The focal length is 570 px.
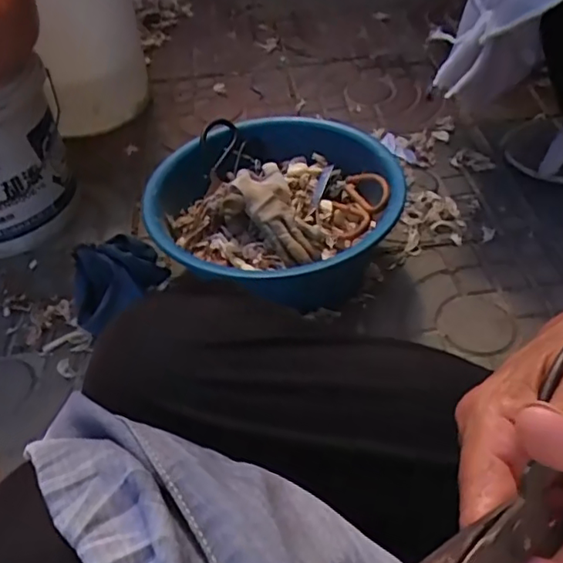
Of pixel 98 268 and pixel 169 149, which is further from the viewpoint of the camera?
pixel 169 149

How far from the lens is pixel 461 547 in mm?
179

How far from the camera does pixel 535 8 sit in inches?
22.39

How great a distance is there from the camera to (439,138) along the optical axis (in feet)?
3.075

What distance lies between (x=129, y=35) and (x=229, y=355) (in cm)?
92.6

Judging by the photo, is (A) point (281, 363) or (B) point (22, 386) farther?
(B) point (22, 386)

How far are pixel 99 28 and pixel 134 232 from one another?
0.361m

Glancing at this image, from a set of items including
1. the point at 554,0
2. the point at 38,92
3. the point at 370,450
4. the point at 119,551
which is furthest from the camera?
the point at 38,92

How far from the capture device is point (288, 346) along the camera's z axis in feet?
0.954

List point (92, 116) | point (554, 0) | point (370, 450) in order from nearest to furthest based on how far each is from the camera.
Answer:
1. point (370, 450)
2. point (554, 0)
3. point (92, 116)

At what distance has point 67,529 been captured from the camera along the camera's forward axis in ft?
0.693

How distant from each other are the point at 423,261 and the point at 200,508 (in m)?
0.629

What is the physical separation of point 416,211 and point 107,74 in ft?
1.942

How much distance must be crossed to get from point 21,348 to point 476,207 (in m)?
0.671

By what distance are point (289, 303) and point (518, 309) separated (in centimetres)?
29.4

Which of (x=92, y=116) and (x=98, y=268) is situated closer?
(x=98, y=268)

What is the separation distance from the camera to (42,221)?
867 millimetres

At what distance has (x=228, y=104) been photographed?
1.070 m

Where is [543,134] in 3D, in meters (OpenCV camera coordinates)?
(0.394, -0.221, 0.856)

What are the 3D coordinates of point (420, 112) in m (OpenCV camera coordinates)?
(0.237, -0.287, 0.970)

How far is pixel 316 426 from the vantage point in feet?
0.896

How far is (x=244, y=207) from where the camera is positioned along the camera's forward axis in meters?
0.715

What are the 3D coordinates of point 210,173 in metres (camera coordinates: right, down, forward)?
(-0.100, -0.152, 0.796)
